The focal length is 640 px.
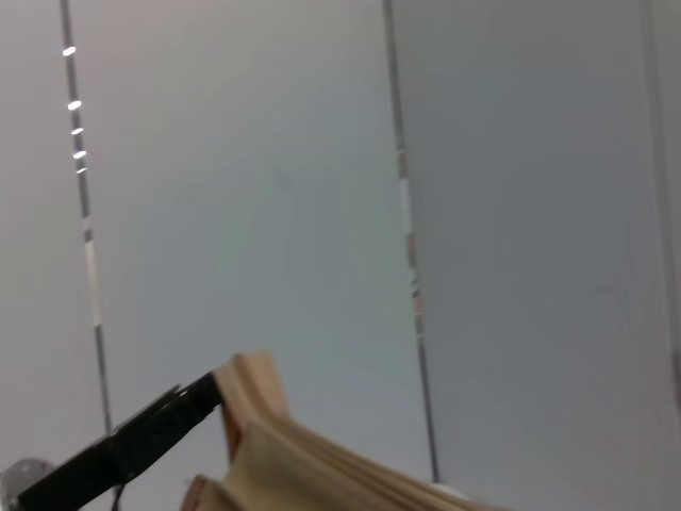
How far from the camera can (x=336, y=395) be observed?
81.7 centimetres

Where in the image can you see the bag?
(267, 437)

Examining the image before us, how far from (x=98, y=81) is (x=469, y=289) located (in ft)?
1.578

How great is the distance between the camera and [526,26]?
0.658m

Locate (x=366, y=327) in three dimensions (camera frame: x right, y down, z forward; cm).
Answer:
(2.4, 9.0, 82.6)

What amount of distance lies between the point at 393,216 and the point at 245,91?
0.240 metres

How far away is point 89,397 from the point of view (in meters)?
0.728

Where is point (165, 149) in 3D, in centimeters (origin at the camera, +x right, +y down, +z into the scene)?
(-20.9, -12.4, 74.3)

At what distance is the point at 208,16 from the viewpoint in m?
0.750

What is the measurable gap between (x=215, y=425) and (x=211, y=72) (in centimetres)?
41.5

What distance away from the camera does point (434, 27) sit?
76.2 cm

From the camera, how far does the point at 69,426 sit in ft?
2.371

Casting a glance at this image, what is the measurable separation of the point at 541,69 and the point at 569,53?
0.113ft

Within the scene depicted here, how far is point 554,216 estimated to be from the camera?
0.652m

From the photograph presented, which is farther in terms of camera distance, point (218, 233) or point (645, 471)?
point (218, 233)

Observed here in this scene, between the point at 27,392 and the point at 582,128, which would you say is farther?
the point at 27,392

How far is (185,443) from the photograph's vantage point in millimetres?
763

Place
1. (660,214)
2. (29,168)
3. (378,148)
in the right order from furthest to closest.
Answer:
(378,148), (29,168), (660,214)
